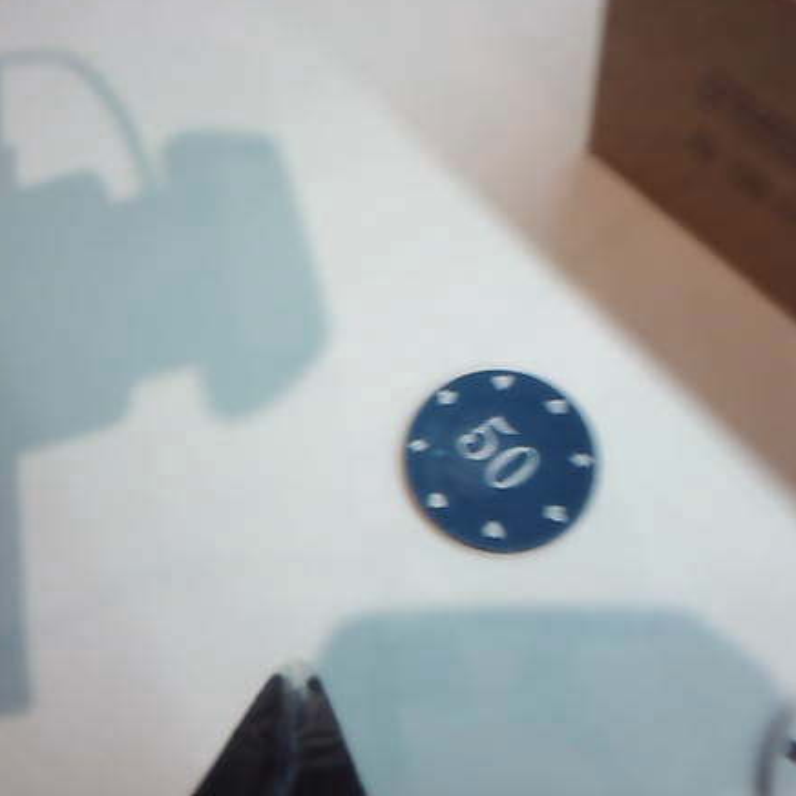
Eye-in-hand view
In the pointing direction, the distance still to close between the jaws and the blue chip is 7.0 cm.
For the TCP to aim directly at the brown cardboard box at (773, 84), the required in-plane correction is 7.6 cm right and 4.6 cm up.
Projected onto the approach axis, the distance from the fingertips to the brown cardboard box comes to 8.7 cm.
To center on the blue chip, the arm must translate right.
